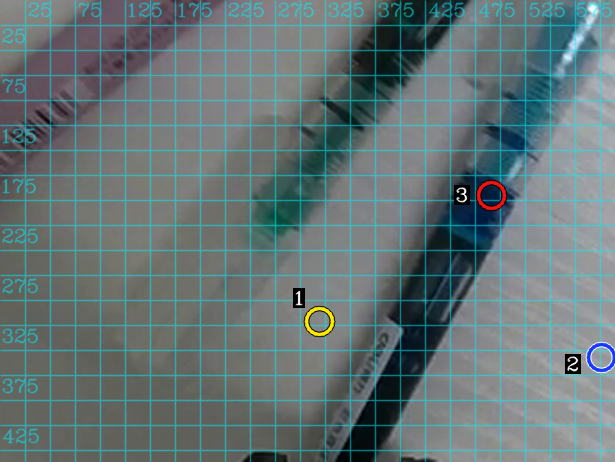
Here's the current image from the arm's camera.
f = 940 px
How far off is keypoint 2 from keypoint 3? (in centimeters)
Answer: 3.4
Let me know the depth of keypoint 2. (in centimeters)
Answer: 15.0
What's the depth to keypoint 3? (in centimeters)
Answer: 14.4
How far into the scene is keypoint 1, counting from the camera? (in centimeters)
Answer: 15.3
